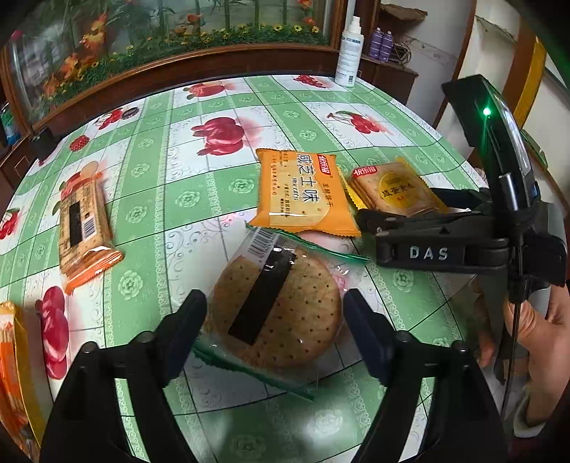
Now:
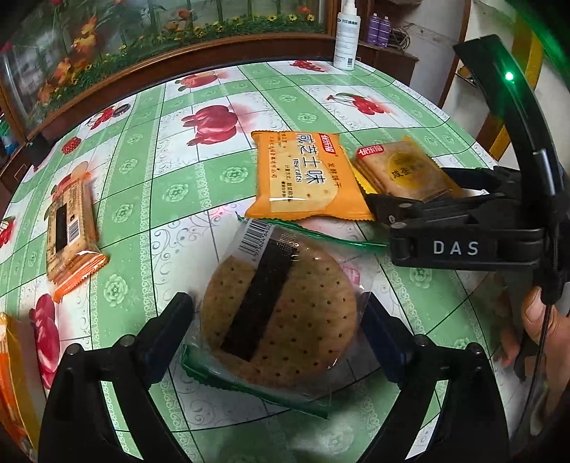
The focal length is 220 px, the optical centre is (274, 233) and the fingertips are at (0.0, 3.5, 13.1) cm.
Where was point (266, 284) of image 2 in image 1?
[269, 281]
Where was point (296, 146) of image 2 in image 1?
[296, 166]
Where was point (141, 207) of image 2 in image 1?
[155, 210]
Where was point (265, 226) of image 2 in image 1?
[271, 234]
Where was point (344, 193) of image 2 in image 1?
[335, 211]
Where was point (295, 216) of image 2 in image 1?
[291, 229]
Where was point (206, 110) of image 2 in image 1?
[214, 122]
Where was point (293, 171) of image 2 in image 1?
[291, 190]
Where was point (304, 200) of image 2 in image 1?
[299, 216]
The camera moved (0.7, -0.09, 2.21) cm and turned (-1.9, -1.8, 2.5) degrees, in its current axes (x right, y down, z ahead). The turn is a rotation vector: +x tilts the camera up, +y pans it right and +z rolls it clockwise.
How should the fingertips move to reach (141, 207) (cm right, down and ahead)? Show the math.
Same point in image 1: (155, 210)
Lens distortion: too large to triangulate
Estimated depth ≈ 15.4 cm
Right of the camera ≈ -10.7 cm
Down from the camera ≈ -2.1 cm
From the fingertips = (right, down, depth) - fingertips = (-10.7, -2.1, 15.4) - (0.0, 3.5, 13.1) = (-10.7, -5.6, 2.3) cm
Between the fingers? no
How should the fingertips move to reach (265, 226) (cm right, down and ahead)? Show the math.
Same point in image 1: (271, 234)
Lens distortion: small
Corrected for the turn = (271, 234) rotated by (1.9, 1.8, -2.5) degrees = (278, 227)
Parallax in x = 278 - 265 = 13 px
Pixels from centre = 278 - 274 = 4 px
Depth = (focal length · move right - pixels from centre · move ahead) / parallax = (220 · 0.7 - 4 · 2.21) / 13 = (154 - 8.84) / 13 = 145.16 / 13 = 11.2 cm
Right of the camera = (x - centre x) · depth / focal length = (265 - 274) · 11.2 / 220 = -0.5 cm
Down from the camera = (y - centre y) · depth / focal length = (226 - 233) · 11.2 / 220 = -0.4 cm
From the fingertips = (right, down, depth) - fingertips = (-0.5, -0.4, 11.2) - (0.0, 3.5, 13.1) = (-0.5, -3.9, -1.9) cm
Between the fingers? no
